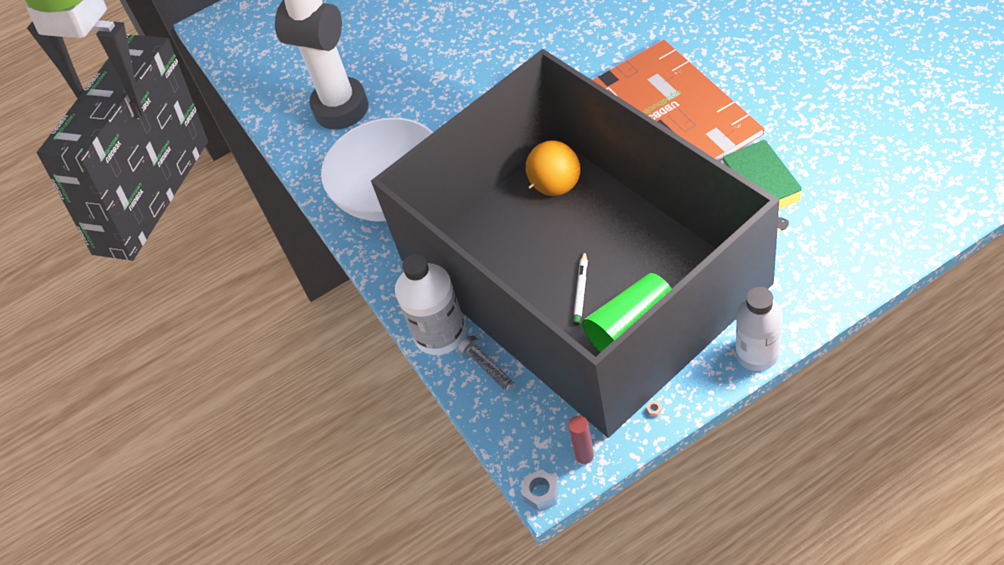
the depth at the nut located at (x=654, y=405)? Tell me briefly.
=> Looks like 4.5 ft.
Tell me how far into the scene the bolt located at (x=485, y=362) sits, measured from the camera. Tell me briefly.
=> I'd say 4.6 ft.
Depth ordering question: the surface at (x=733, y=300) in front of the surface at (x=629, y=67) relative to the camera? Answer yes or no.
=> yes
